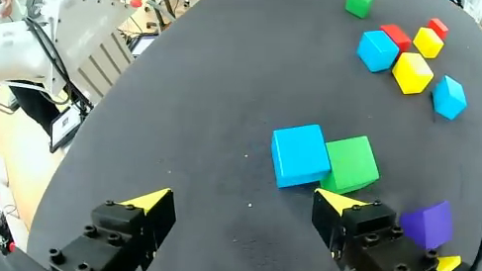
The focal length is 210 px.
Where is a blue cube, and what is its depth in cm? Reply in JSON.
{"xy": [298, 147], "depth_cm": 11.6}
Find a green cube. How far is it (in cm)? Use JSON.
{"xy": [353, 165], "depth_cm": 10.9}
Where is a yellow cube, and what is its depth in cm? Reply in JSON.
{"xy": [413, 73], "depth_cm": 14.9}
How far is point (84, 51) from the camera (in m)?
0.328
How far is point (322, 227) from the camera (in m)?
0.089
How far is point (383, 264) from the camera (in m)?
0.042
